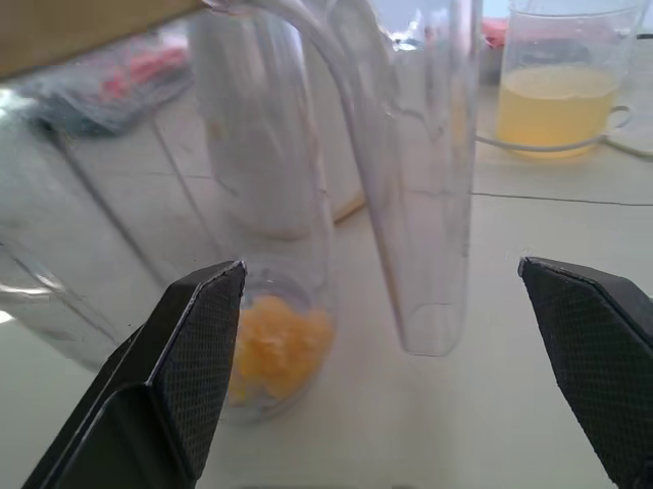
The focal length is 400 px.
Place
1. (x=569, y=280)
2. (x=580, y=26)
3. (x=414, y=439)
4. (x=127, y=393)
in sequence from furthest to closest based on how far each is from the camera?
(x=580, y=26), (x=414, y=439), (x=569, y=280), (x=127, y=393)

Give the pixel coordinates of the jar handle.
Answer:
[418, 204]

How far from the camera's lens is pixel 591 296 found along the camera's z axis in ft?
0.242

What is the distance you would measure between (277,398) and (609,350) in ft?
0.433

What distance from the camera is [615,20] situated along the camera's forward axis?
26.6cm

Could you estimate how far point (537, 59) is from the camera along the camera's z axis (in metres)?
0.289

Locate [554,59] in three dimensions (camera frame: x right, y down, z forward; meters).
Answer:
(0.167, -0.135, 0.287)

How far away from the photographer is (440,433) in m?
0.154

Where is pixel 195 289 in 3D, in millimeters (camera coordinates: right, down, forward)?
(-24, 8, 75)

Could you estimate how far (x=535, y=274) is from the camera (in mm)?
95

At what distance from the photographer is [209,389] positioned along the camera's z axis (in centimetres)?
7.5

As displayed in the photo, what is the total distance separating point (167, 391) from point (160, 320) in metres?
0.012

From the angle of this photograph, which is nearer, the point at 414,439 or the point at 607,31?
the point at 414,439

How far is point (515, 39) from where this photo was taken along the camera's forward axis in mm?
288

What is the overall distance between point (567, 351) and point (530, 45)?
281mm

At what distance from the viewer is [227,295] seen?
8.9 cm

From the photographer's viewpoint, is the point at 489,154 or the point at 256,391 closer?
the point at 256,391
